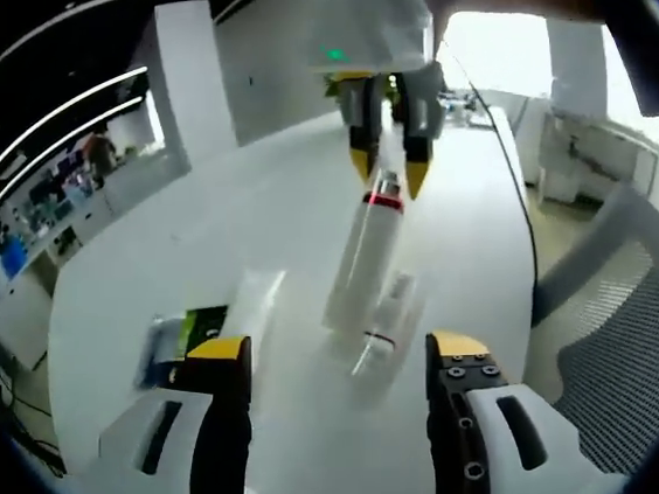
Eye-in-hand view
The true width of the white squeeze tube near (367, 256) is 3.9 centimetres.
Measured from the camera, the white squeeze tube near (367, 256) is 19.6 centimetres away.
